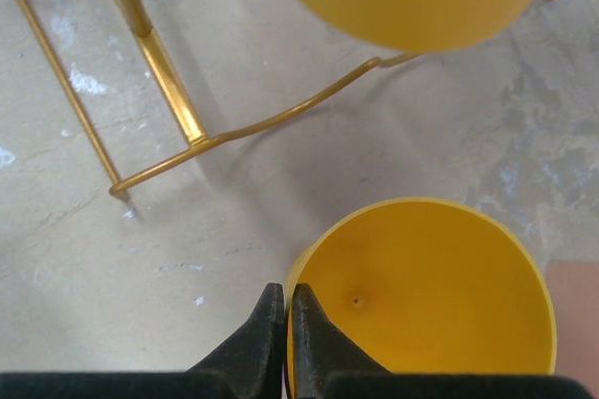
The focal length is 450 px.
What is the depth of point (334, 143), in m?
0.307
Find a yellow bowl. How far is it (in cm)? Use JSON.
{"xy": [421, 274], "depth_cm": 17.2}
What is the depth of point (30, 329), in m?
0.279
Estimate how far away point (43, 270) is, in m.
0.280
